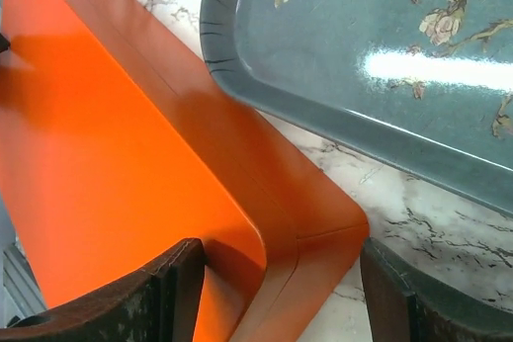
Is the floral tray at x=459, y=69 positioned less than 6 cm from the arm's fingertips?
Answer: Nope
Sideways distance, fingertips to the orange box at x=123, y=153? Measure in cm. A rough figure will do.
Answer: 8 cm left
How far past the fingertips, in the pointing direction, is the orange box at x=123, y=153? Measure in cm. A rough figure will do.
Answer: 5 cm
